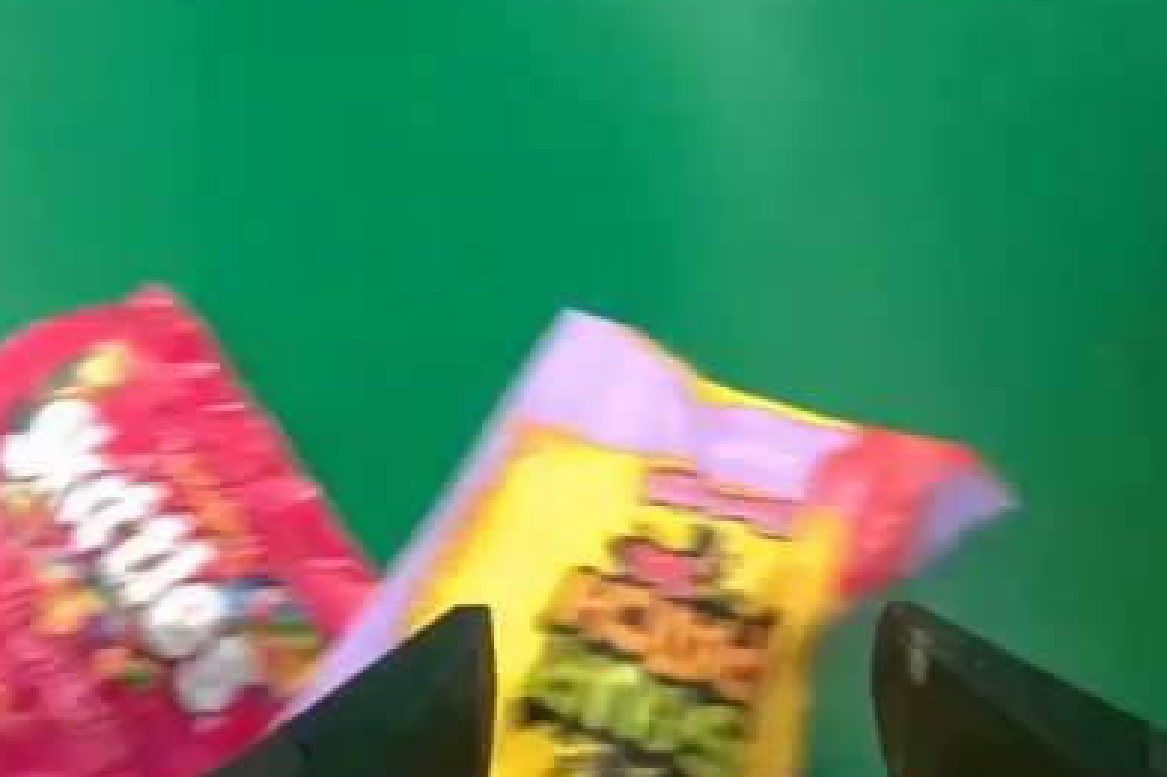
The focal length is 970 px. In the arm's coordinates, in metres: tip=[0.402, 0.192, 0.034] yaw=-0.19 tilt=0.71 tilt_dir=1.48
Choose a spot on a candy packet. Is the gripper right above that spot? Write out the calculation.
Candy packet: pixel (671, 519)
Where the gripper would land: (692, 686)
Error right in the picture ≈ -0.003 m
Error up in the picture ≈ 0.024 m
Picture right, in the arm's axes = (cos(yaw), sin(yaw)) = (cos(-0.19), sin(-0.19)) = (0.982, -0.189)
Picture up, in the arm's axes = (-sin(yaw), cos(yaw)) = (0.189, 0.982)
Move = error right × picture right + error up × picture up = -0.003 × (0.982, -0.189) + 0.024 × (0.189, 0.982) = (0.002, 0.024) m
Target = tip + move = (0.402, 0.192) + (0.002, 0.024) = (0.404, 0.216) m
Distance to move = √(0.002² + 0.024²) = 0.024 m
Lined up (within 0.02 m)? 0.024 ≥ 0.02, so no
